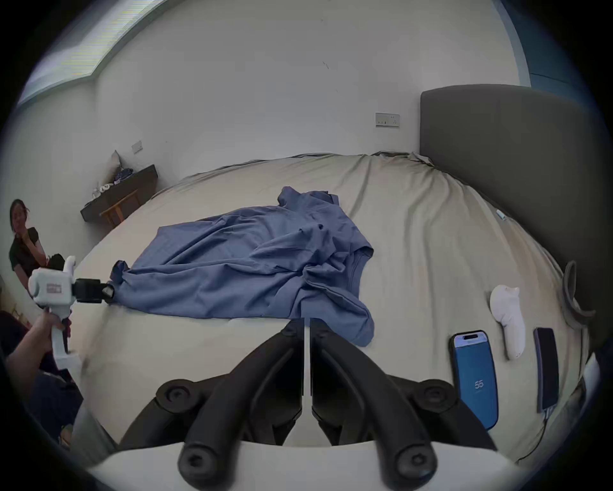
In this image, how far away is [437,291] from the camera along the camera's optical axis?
238mm

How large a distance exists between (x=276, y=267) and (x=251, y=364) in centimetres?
21.9

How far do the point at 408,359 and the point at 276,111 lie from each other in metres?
1.37

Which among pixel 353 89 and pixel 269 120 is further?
pixel 269 120

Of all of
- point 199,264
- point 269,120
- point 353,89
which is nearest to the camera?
point 199,264

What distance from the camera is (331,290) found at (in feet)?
0.79

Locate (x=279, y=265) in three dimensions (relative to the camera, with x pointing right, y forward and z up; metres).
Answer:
(-0.042, 0.281, -0.031)

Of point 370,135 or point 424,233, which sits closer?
point 424,233

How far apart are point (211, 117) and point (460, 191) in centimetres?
158.9

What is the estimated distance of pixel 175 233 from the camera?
477 millimetres

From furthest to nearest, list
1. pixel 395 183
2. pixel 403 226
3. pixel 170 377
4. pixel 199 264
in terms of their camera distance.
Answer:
1. pixel 395 183
2. pixel 403 226
3. pixel 199 264
4. pixel 170 377

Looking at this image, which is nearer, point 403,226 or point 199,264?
point 199,264

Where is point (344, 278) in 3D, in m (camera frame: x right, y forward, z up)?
(0.060, 0.277, -0.051)

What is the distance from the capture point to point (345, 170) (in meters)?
0.79

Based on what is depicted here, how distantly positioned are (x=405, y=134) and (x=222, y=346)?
1465mm

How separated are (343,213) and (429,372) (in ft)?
1.13

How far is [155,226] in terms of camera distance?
1.876 ft

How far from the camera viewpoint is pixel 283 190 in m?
0.51

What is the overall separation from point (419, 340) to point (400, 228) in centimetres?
26.6

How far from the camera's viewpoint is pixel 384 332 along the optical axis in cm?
20.6

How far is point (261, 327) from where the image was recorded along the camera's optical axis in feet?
0.76

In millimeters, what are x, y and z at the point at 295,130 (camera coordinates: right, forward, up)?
(-75, 1084, 787)

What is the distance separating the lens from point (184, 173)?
1292 mm
